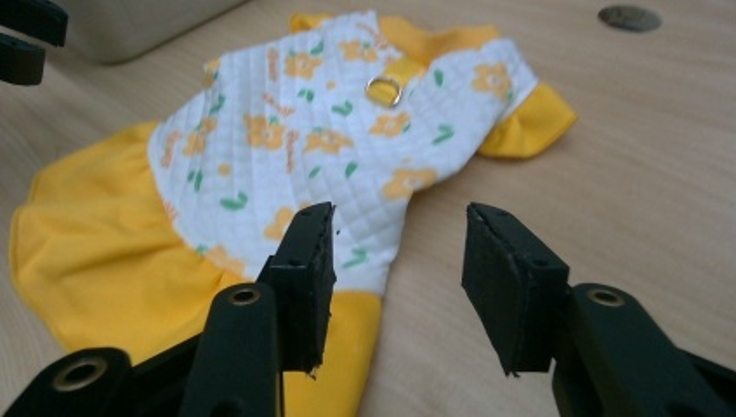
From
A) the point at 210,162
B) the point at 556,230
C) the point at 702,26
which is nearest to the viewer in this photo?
the point at 556,230

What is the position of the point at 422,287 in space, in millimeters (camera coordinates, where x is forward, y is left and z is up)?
(185, -27, -39)

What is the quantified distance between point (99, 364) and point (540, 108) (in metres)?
0.241

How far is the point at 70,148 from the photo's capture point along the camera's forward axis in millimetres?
267

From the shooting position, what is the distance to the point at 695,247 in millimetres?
188

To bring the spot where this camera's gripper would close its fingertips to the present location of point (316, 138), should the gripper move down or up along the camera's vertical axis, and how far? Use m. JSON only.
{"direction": "up", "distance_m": 0.048}

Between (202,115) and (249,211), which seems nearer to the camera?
(249,211)

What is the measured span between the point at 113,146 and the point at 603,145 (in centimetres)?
32.1

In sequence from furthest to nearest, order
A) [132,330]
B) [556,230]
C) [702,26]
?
[702,26], [556,230], [132,330]

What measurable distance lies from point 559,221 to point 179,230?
20.6 centimetres

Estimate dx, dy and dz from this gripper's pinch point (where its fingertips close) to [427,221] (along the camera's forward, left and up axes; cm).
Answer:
(9.6, -2.5, -0.1)

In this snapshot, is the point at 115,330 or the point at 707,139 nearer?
the point at 115,330

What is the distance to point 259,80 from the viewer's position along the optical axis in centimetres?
26.0

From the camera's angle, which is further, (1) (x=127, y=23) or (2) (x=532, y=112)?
(1) (x=127, y=23)

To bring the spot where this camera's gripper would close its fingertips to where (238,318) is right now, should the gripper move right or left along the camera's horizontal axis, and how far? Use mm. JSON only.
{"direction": "left", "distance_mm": 31}

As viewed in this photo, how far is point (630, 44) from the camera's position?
0.987 feet

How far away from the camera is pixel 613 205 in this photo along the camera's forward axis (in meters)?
0.207

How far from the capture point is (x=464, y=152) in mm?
207

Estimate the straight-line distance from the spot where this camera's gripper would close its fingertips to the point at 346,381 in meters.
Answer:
0.077

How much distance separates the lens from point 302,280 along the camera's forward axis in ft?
0.242

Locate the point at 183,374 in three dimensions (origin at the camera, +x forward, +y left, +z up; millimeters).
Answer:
(64, 31, -28)

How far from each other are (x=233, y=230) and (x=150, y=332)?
0.061m

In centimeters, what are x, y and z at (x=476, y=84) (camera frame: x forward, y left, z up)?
(22.8, -6.6, 7.5)

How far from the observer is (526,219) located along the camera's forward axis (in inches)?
8.08

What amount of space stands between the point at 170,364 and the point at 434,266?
145 millimetres

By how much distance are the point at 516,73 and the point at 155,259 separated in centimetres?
23.7

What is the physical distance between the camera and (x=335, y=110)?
0.255m
